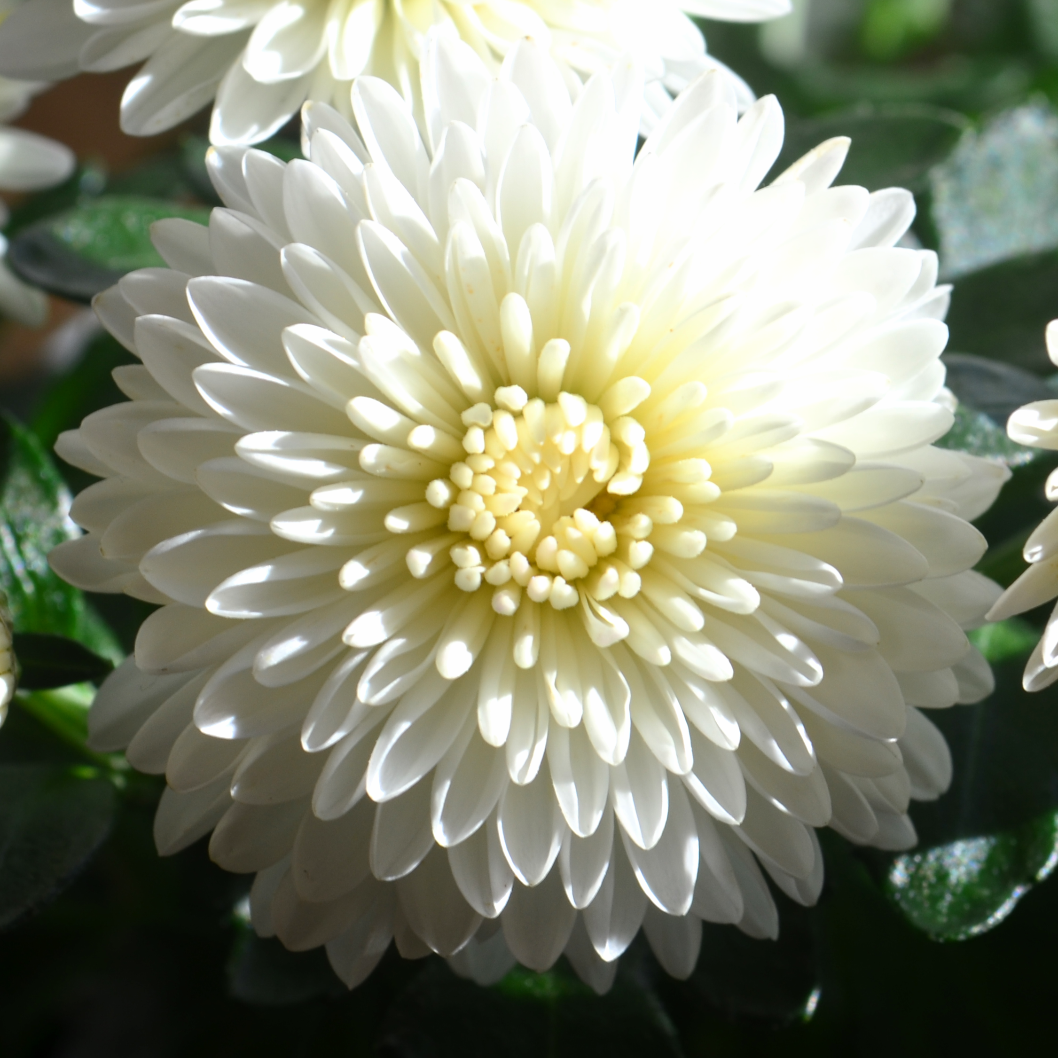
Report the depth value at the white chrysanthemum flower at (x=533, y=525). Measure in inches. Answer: 4.1
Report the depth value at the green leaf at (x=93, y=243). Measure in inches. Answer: 4.9
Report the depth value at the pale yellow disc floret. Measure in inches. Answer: 4.2
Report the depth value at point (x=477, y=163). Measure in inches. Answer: 3.8
